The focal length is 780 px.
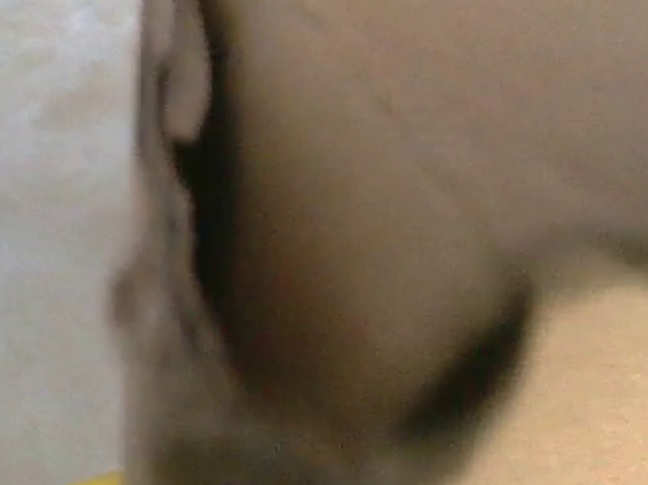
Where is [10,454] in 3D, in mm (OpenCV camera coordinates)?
(-69, 47, 165)

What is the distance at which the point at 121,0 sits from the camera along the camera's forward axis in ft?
0.838

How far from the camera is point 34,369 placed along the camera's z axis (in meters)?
0.177

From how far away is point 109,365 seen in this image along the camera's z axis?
18.3cm

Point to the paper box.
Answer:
(363,202)

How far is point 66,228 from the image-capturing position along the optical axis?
201 millimetres

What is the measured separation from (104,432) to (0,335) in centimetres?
3.5

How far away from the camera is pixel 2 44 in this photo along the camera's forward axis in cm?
23.1

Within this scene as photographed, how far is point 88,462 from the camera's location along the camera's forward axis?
0.554 feet

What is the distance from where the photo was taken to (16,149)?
0.211 m

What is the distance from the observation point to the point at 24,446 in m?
0.167

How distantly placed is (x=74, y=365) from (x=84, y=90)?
0.091 meters

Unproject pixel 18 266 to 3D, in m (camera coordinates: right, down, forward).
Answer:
(-0.078, 0.006, 0.191)
